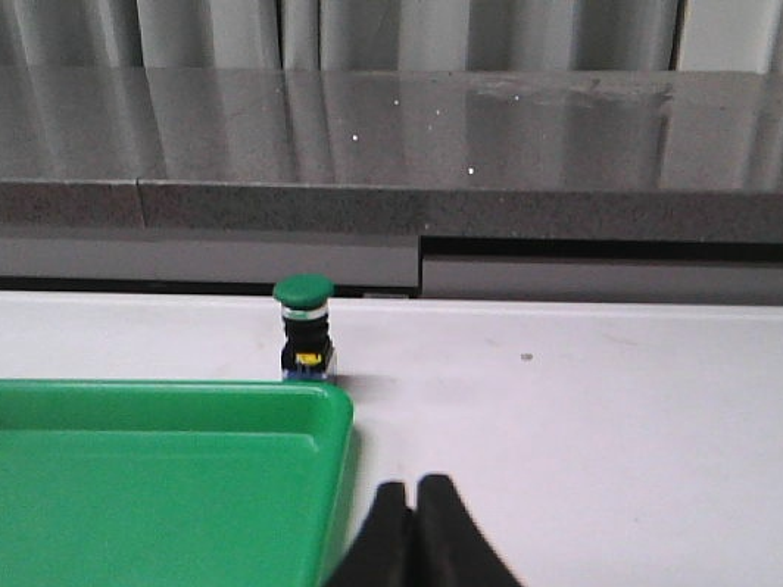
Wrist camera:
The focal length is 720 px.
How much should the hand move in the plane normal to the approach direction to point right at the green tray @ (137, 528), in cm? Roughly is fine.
Move 14 cm to the left and 15 cm down.
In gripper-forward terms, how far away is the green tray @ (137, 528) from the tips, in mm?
Roughly 218 mm.
